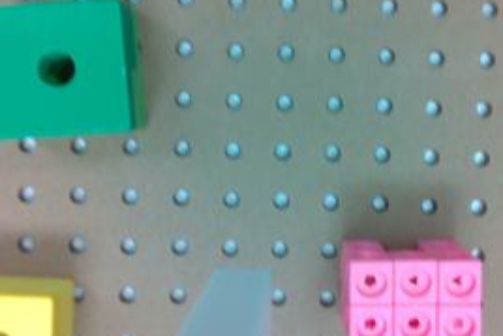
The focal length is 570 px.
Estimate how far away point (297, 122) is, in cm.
29.1
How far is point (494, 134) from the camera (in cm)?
29.5
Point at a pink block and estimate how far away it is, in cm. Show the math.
Position in the image: (460, 321)
Edges: (440, 326), (481, 326)
Span in pixels = 481 - 440 = 41 px
Real span ≈ 1.9 cm
Distance = focal length × real span / span in pixels = 570 × 1.9 / 41 = 26.4 cm
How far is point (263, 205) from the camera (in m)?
0.293
